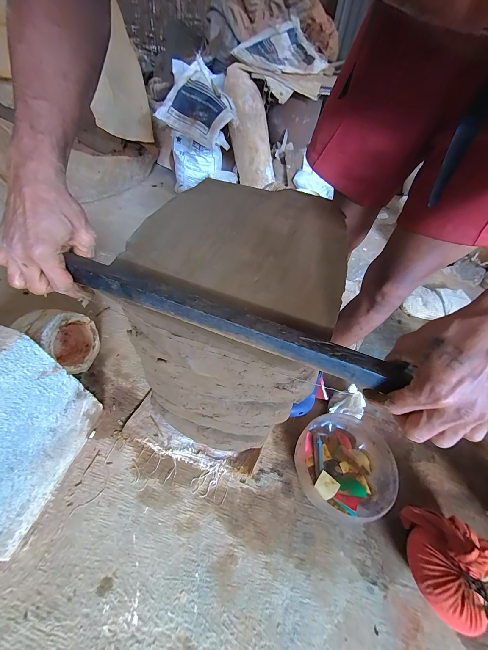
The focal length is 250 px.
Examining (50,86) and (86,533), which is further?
(86,533)

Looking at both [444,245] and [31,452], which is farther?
[31,452]

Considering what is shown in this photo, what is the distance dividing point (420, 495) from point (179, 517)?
2.127ft

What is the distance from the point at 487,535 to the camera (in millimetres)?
638

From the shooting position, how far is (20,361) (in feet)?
1.580

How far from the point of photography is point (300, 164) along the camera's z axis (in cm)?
172.0

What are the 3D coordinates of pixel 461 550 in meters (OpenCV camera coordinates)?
(0.459, 0.477, 0.525)

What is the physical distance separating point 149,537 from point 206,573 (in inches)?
6.15

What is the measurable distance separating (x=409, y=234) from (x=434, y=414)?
329 millimetres

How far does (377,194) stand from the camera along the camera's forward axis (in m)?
0.497

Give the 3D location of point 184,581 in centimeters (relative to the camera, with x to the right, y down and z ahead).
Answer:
(-13.5, 57.9, 56.1)

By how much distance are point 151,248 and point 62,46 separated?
0.711ft

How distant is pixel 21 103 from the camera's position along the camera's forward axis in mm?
256

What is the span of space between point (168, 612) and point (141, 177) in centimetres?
218.1

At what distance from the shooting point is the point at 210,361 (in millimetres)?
321

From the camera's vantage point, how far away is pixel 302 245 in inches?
16.42

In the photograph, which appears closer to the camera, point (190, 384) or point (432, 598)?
point (190, 384)

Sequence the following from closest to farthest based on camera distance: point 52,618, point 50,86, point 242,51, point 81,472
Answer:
point 50,86, point 52,618, point 81,472, point 242,51

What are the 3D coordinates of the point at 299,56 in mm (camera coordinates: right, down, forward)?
(357, -1734, 1604)

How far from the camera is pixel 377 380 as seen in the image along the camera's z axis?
0.261 m

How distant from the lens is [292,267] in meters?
0.383

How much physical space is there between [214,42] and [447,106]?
210.8cm

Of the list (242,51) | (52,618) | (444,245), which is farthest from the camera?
(242,51)
